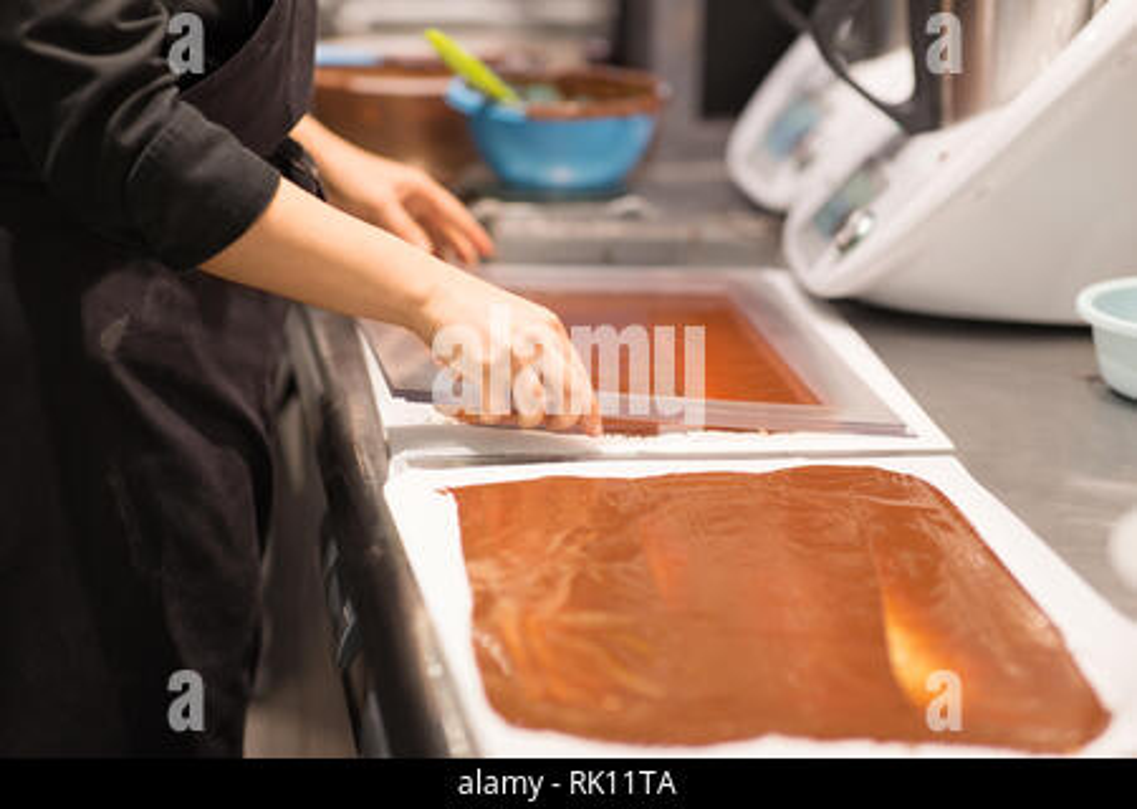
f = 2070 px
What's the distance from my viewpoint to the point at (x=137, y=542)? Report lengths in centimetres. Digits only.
151.0

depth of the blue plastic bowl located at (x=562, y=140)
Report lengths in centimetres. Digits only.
204.2

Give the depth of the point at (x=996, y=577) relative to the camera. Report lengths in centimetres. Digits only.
132.0

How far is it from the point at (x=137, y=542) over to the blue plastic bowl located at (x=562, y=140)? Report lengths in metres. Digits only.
0.713

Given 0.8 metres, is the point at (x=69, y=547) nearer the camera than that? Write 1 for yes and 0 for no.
0

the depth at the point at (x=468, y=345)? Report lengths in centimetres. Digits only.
141.4

